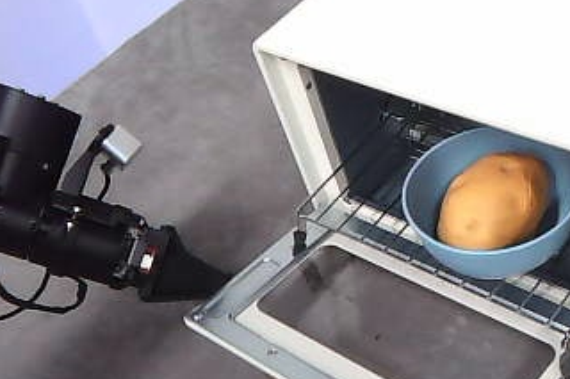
the potato - width - 6.8cm
depth to the bowl - 55.8cm
distance from the bowl at pixel (431, 194) to the potato at pixel (497, 200) - 6.1cm
